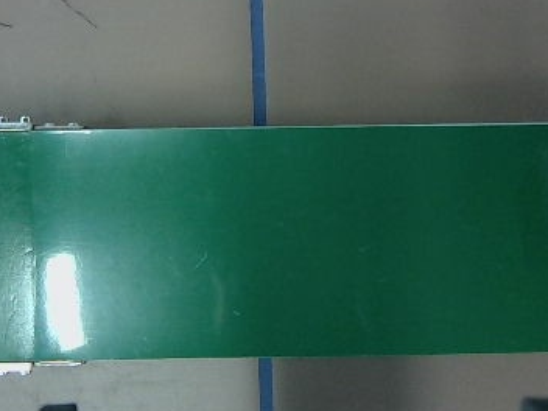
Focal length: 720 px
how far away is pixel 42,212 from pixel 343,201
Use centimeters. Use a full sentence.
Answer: The distance separating pixel 343,201 and pixel 42,212 is roughly 19.7 centimeters.
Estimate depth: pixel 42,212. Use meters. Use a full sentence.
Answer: Pixel 42,212 sits 0.465 meters from the camera.
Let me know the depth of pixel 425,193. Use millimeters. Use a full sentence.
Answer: The distance between the lens and pixel 425,193 is 478 millimeters.
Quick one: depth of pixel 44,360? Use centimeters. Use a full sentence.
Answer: The camera sees pixel 44,360 at a depth of 46.8 centimeters.
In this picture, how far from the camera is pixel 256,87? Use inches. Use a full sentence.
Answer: In camera coordinates, pixel 256,87 has a depth of 21.2 inches.
